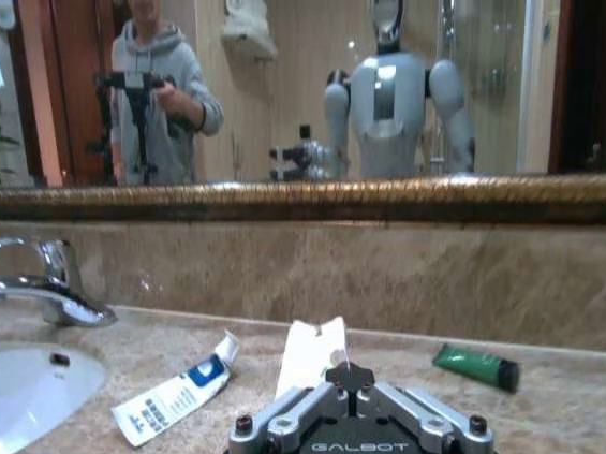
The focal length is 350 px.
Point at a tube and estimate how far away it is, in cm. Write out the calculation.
Pixel: (177, 398)
Opposite edges: (173, 377), (195, 410)
Size in pixels = √((195 − 173)² + (410 − 377)²) = 40 px
Physical size ≈ 4.3 cm
Distance = focal length × physical size ÷ size in pixels = 350 × 4.3 ÷ 40 = 37.6 cm
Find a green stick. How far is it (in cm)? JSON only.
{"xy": [474, 364], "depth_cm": 42.1}
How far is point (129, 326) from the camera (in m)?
0.60
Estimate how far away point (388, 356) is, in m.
0.48
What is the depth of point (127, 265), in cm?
66.9
